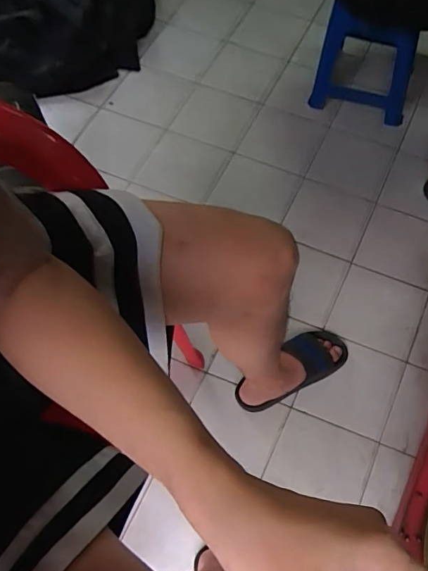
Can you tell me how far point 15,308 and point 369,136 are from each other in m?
1.239

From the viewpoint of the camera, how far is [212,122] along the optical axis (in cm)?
138.5

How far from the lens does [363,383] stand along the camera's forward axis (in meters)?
0.934

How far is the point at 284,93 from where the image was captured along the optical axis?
1426 mm

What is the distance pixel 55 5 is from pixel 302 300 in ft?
3.738

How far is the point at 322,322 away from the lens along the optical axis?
1.071 meters

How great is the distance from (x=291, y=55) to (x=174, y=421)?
1.485 metres

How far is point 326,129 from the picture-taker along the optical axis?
1.350 m

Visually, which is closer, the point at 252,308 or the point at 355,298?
the point at 252,308

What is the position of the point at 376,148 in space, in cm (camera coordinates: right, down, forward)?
(45.4, -36.0, 130.1)

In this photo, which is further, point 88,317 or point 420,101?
point 420,101

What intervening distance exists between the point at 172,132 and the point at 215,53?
371mm

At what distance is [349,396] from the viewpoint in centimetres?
91.0

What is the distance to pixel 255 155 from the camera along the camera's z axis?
4.307 ft

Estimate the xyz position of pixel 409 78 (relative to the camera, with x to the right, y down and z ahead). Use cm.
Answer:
(59.6, -60.0, 145.4)

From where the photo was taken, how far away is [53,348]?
304 mm

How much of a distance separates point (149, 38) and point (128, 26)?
82mm

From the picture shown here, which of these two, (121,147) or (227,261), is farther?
(121,147)

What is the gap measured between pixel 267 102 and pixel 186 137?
26.0cm

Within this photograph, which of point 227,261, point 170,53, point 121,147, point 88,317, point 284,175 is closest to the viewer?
point 88,317

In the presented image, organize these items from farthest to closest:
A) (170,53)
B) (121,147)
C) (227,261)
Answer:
1. (170,53)
2. (121,147)
3. (227,261)

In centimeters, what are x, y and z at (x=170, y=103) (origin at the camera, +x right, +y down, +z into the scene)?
(-10.7, -48.5, 143.9)

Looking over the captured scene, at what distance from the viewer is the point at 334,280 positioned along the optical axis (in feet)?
3.646
